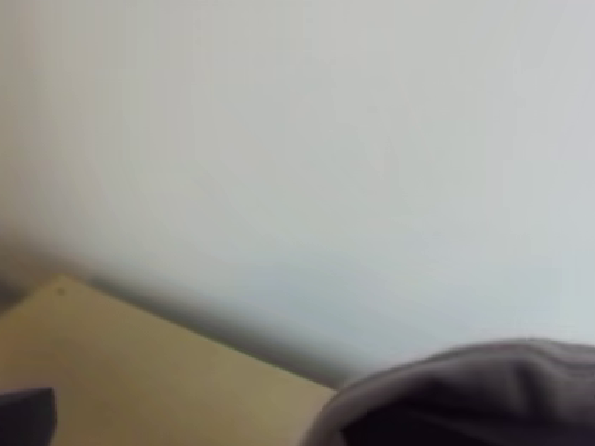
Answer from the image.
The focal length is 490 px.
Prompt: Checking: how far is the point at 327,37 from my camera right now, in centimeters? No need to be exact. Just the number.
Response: 46

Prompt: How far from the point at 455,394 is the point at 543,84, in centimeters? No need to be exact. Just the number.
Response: 43

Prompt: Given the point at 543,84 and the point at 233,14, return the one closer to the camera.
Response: point at 543,84

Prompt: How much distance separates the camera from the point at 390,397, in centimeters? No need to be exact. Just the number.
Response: 9

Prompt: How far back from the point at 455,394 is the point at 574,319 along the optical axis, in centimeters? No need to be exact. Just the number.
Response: 39

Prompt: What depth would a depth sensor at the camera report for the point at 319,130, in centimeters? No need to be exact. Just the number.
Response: 50

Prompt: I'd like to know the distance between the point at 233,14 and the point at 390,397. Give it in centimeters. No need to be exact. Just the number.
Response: 47

